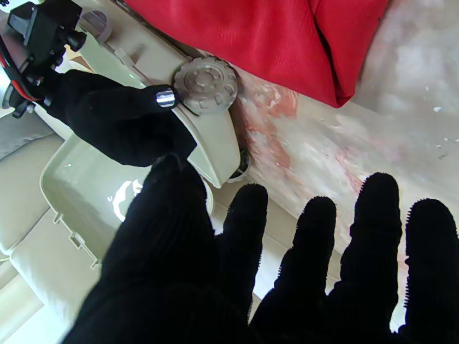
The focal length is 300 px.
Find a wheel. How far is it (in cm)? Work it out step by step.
Location: (206, 84)
Edge pixels: (194, 59), (218, 111)
Apparent size = √((218 − 194)² + (111 − 59)²) = 57 px
True size ≈ 5.4 cm
Depth = focal length × true size / apparent size = 300 × 5.4 / 57 = 28.4 cm
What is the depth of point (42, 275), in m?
0.53
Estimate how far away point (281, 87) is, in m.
0.24
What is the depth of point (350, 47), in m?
0.15
